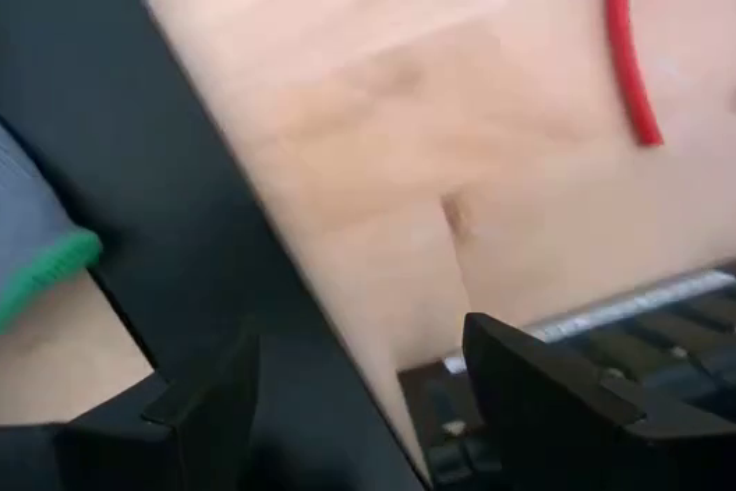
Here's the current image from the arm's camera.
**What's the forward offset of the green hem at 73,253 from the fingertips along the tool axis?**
The along-axis distance from the fingertips to the green hem at 73,253 works out to 1.7 cm.

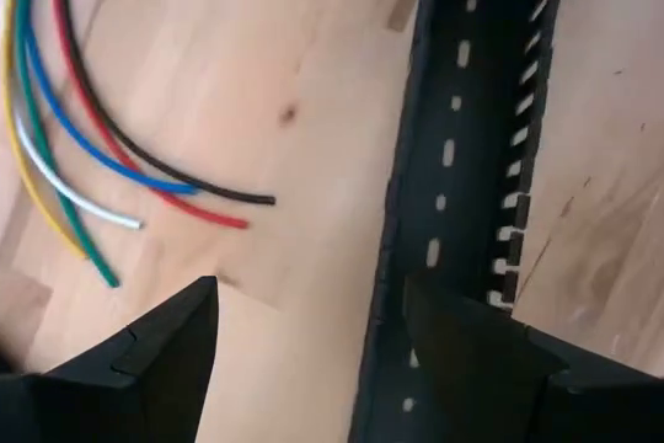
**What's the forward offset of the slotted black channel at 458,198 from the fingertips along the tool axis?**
The along-axis distance from the fingertips to the slotted black channel at 458,198 works out to 9.0 cm.

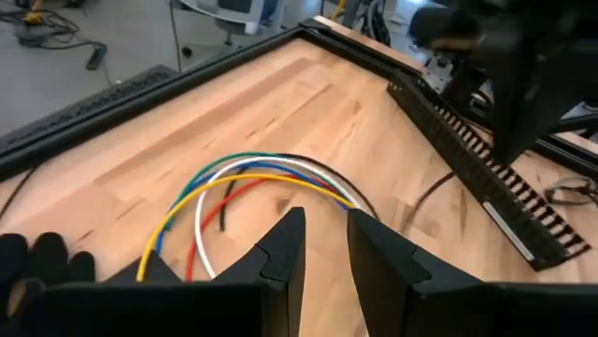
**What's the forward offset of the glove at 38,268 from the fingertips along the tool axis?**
The along-axis distance from the fingertips to the glove at 38,268 works out to 9.7 cm.

